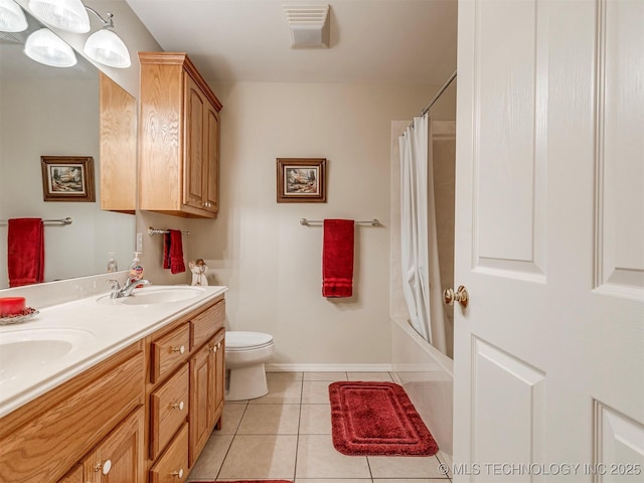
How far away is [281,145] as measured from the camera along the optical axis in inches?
102

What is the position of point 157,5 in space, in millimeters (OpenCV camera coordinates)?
(-960, -1376, 1763)

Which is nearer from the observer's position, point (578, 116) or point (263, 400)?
point (578, 116)

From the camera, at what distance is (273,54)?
221cm

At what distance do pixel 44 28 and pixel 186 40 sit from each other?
1053mm

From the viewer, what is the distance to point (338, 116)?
2.60 metres

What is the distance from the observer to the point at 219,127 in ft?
8.43

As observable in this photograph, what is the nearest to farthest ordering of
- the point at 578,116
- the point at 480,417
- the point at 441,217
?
the point at 578,116, the point at 480,417, the point at 441,217

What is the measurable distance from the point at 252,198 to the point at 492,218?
2121 millimetres

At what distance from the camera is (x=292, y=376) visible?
2502mm

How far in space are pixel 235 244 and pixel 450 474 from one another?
82.2 inches

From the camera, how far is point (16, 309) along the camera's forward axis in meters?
0.96

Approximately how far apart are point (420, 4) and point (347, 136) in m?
1.04

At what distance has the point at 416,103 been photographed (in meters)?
2.61

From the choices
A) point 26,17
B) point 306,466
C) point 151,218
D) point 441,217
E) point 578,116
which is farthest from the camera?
point 441,217

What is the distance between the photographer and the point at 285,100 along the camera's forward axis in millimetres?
2594

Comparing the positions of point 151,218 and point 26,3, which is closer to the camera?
point 26,3

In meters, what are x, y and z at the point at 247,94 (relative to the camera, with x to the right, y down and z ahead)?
(-0.64, -1.26, 2.59)

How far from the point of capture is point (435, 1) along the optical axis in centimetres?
171

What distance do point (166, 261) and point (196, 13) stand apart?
159 centimetres

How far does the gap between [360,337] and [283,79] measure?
2.29 meters

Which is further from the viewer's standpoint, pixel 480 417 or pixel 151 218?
pixel 151 218

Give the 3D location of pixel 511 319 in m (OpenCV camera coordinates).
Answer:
(0.43, 0.18, 0.69)
